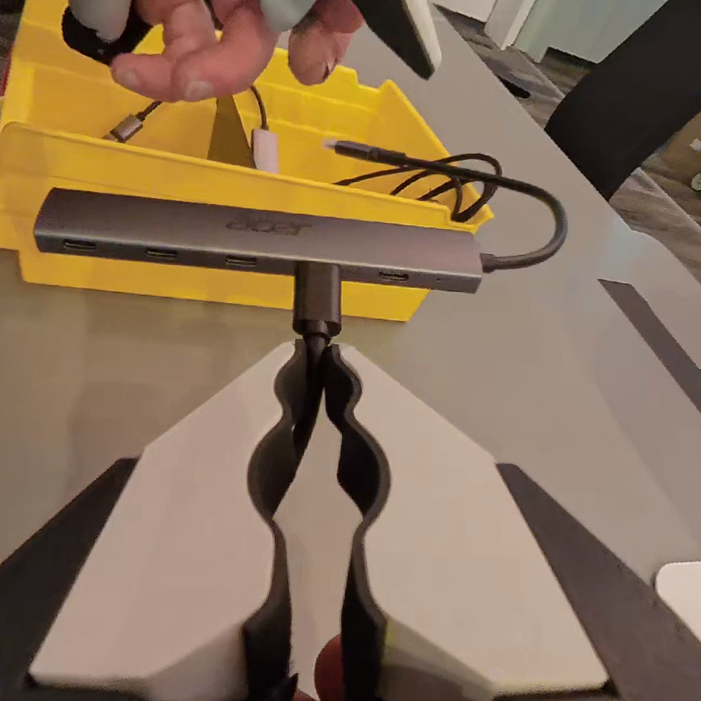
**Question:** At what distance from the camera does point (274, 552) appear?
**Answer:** Roughly 76 millimeters.

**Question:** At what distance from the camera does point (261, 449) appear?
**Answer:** Roughly 95 millimeters.

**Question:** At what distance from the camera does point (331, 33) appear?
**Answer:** Roughly 210 millimeters.

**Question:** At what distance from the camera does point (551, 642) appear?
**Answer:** Roughly 66 millimeters.

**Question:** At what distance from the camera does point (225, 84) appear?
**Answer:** Roughly 216 millimeters.

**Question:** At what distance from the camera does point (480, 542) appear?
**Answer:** Roughly 80 millimeters.

